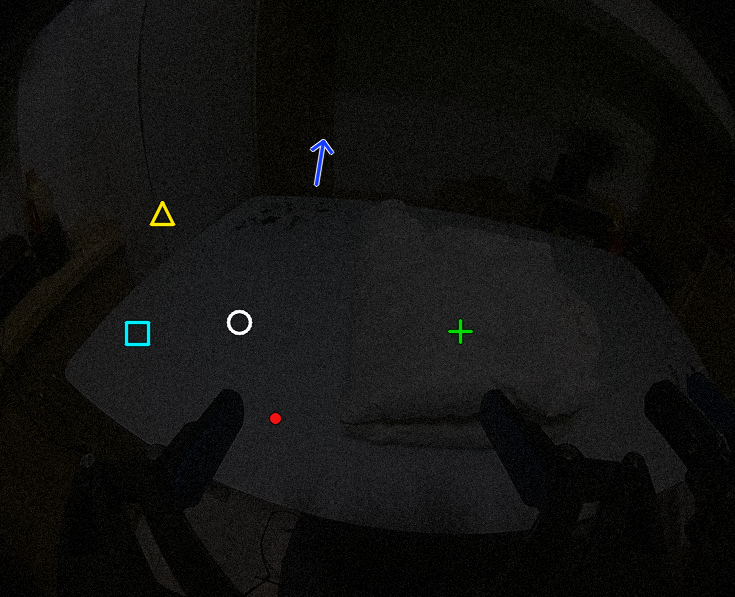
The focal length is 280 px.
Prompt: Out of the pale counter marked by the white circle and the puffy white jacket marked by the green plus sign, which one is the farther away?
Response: The pale counter

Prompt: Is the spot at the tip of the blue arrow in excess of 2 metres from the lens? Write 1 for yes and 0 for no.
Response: 0

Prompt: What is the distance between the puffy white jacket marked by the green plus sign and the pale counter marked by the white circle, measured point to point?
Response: 0.31 metres

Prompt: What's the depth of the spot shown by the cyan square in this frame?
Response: 0.37 metres

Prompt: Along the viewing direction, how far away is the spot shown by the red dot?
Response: 0.26 metres

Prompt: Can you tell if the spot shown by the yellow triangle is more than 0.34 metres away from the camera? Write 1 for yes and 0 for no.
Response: 1

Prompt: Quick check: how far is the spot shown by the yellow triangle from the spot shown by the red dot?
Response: 0.57 metres

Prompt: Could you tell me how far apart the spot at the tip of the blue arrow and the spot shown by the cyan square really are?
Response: 1.67 metres

